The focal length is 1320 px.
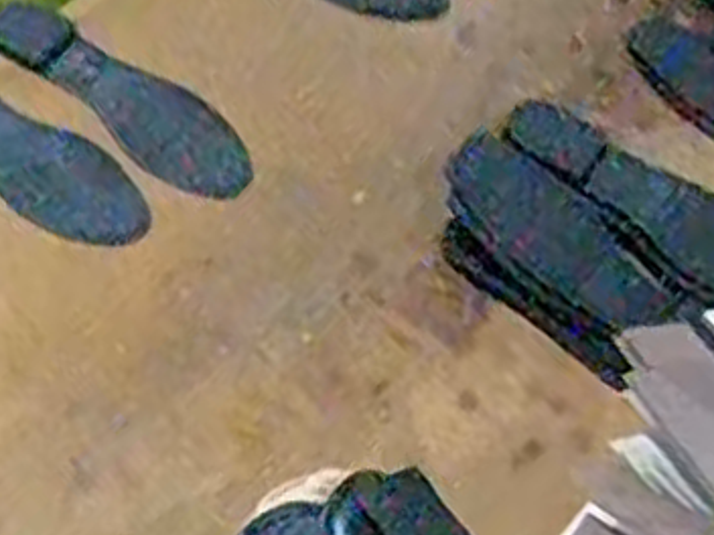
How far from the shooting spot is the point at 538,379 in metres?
0.93

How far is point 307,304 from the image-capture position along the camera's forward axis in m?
0.94

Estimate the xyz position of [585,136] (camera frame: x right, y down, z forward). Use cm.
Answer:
(17.8, -10.2, 103.2)

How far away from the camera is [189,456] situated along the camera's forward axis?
87.2 centimetres

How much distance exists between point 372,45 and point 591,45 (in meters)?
0.18

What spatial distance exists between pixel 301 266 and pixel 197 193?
103 millimetres

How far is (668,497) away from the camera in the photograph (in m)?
0.55

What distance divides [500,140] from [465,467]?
0.28 meters

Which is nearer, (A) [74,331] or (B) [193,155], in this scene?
(A) [74,331]

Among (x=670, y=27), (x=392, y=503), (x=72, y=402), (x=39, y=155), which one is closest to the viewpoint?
(x=392, y=503)

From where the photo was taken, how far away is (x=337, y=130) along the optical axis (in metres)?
1.06

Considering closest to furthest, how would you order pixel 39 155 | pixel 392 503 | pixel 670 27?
1. pixel 392 503
2. pixel 39 155
3. pixel 670 27

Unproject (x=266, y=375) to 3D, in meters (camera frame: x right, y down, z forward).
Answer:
(-0.063, 0.075, 0.912)

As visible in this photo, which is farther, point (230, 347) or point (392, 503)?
point (230, 347)

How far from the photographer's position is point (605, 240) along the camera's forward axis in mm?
1011

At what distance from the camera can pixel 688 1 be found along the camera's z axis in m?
1.17

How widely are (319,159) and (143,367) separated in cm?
23.8

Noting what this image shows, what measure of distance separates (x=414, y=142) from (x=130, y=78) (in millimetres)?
231

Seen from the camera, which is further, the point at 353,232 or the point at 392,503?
the point at 353,232

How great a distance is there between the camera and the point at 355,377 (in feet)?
3.02

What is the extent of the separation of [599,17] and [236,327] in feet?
1.41

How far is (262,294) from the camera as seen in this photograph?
94.6cm

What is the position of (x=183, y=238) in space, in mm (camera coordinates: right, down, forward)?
(-127, -22, 967)
